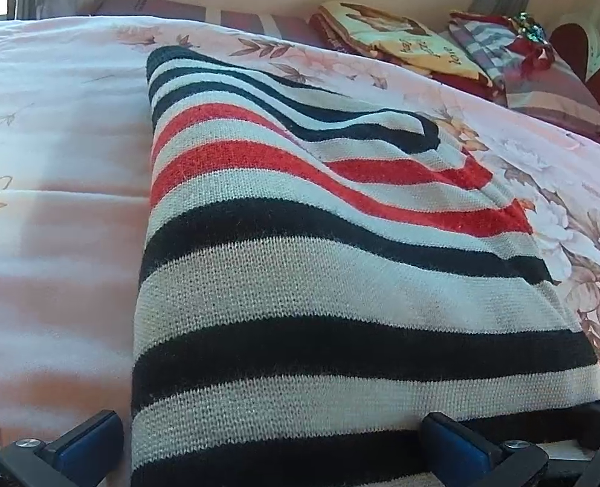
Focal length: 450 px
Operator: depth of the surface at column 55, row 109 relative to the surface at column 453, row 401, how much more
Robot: roughly 0.12 metres
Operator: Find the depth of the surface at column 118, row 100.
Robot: roughly 0.29 metres
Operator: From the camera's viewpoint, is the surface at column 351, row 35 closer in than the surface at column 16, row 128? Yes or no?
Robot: no
